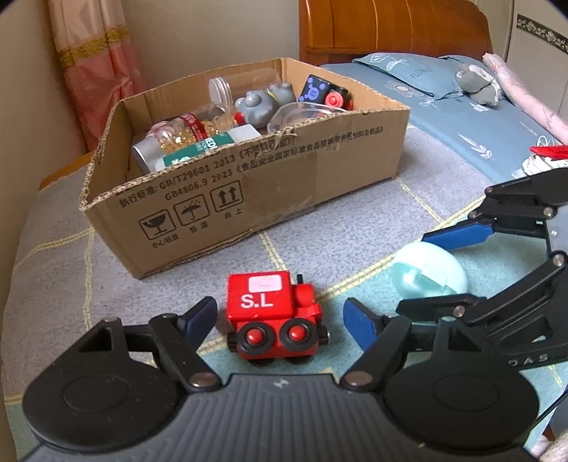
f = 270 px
Q: how far away is point (379,146) from the camera in this shot
(Unit: centimetres)
A: 19.7 cm
Q: what depth is point (139,50) at
(Unit: centimetres)
A: 72.6 cm
Q: Based on this photo, what's the distance between point (139,50) and point (379,146) (centimetres)?
A: 106.0 cm
